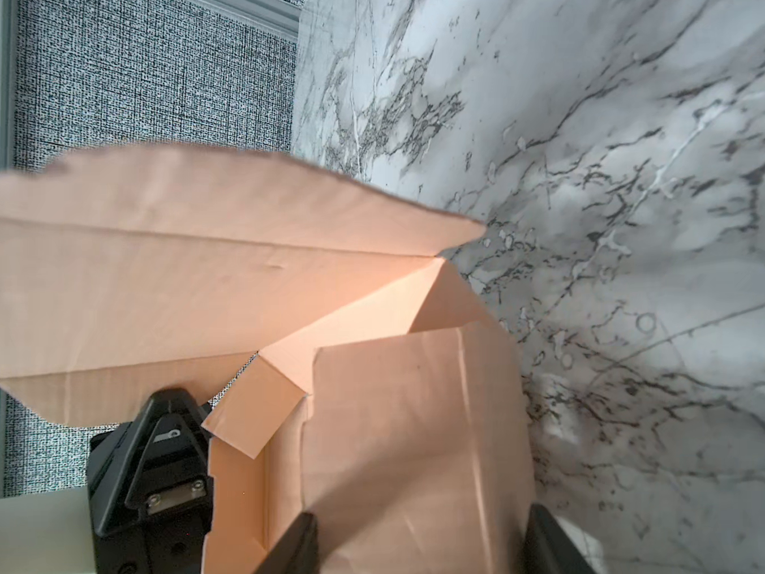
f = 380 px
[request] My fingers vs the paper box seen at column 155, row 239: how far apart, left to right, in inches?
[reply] 2.0 left
